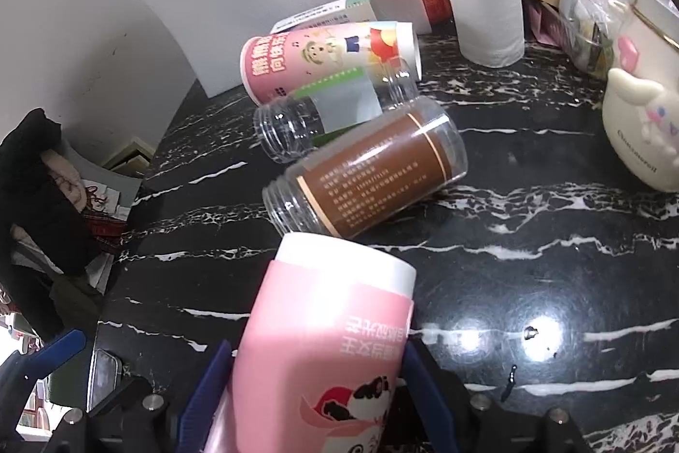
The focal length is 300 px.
Q1. What width must the gripper clear to close on the brown label at [393, 167]?
A1. about 4.5 cm

